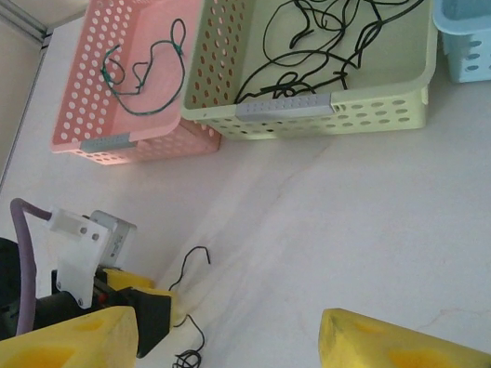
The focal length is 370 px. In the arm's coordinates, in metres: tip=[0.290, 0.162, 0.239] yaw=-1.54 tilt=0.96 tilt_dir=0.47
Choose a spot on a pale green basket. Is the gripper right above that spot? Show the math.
Pale green basket: at (385, 98)
Where the gripper would land: (381, 331)
Offset right in the picture: about 0.037 m
Offset up in the picture: about 0.147 m
Picture right, in the arm's axes = (cos(yaw), sin(yaw)) = (cos(-1.54), sin(-1.54)) = (0.031, -1.000)
Picture up, in the arm's axes = (-sin(yaw), cos(yaw)) = (1.000, 0.031)
Move = offset right * picture right + offset up * picture up = 0.037 * (0.031, -1.000) + 0.147 * (1.000, 0.031) = (0.148, -0.032) m
Target = tip + move = (0.290, 0.162) + (0.148, -0.032) = (0.438, 0.130) m
Distance to move = sqrt(0.148^2 + (-0.032)^2) = 0.151 m
Lined up (within 0.02 m)? 0.151 >= 0.02, so no
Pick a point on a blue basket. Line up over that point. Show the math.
Blue basket: at (478, 7)
Where the gripper would land: (381, 331)
Offset right in the picture: about 0.113 m
Offset up in the picture: about 0.251 m
Picture right, in the arm's axes = (cos(yaw), sin(yaw)) = (cos(-1.54), sin(-1.54)) = (0.031, -1.000)
Picture up, in the arm's axes = (-sin(yaw), cos(yaw)) = (1.000, 0.031)
Move = offset right * picture right + offset up * picture up = 0.113 * (0.031, -1.000) + 0.251 * (1.000, 0.031) = (0.255, -0.105) m
Target = tip + move = (0.290, 0.162) + (0.255, -0.105) = (0.545, 0.057) m
Distance to move = sqrt(0.255^2 + (-0.105)^2) = 0.276 m
Lined up to begin with (within 0.02 m)? 0.276 >= 0.02, so no
